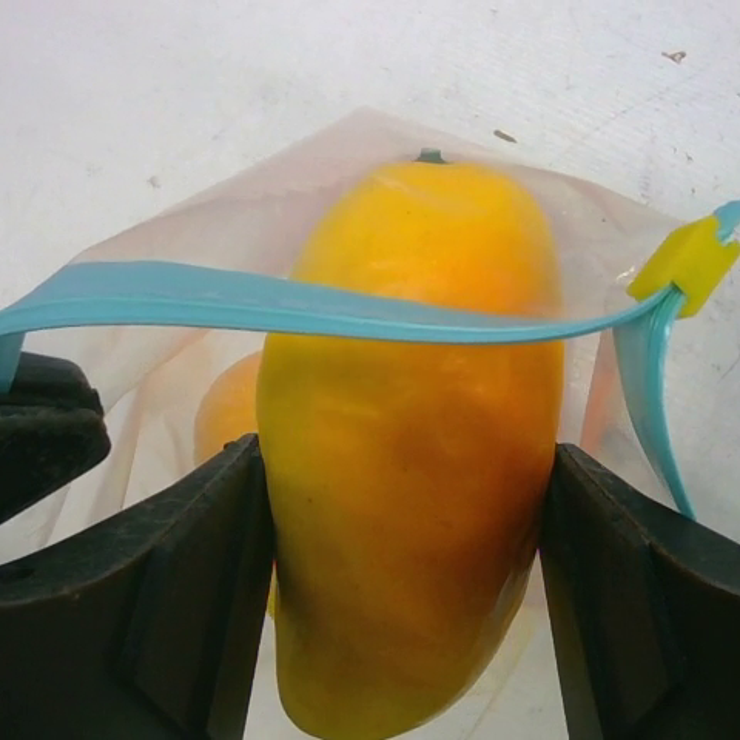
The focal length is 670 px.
**If the frame were rotated by two half-turns, where would the teal zipper located at (x=282, y=302) sit relative to the mango located at (x=412, y=447), left or right?
Options: right | left**
left

**Which sits closer to the frame's left border: the teal zipper located at (x=282, y=302) or the mango located at (x=412, y=447)?
Options: the mango | the teal zipper**
the teal zipper

